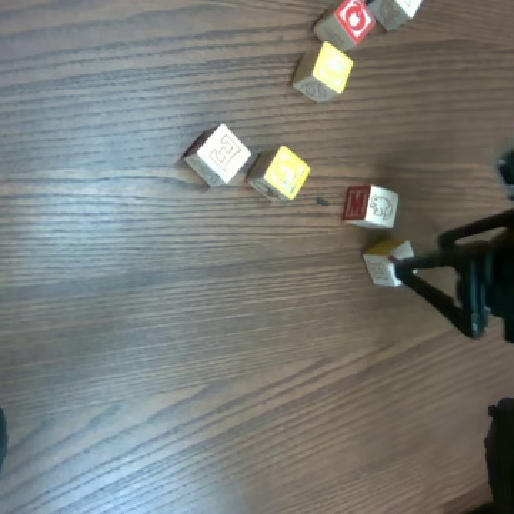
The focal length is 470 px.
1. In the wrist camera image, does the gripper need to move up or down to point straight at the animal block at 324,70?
up
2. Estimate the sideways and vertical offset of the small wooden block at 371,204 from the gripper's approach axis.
10.7 cm right / 5.3 cm down
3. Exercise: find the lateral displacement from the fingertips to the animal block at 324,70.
6.4 cm right
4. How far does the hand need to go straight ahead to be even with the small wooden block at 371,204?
about 28.2 cm
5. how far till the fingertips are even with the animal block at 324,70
about 30.3 cm
